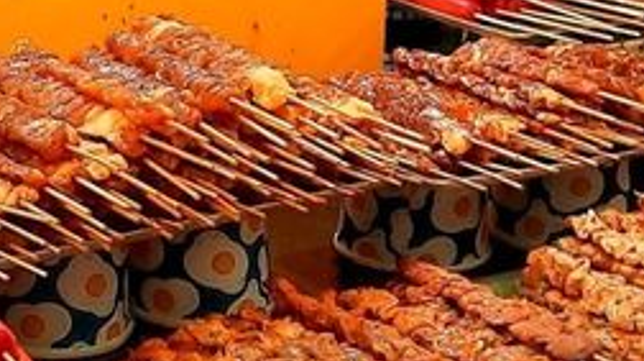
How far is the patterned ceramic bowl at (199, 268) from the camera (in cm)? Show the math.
Endpoints: (129, 292), (269, 257)
Actual size: about 24.7 cm
Apparent size = sqrt((269 - 129)^2 + (292 - 257)^2) = 144 px
Focal length: about 1780 px
Depth = focal length * actual size / apparent size = 1780 * 24.7 / 144 = 305.3 cm
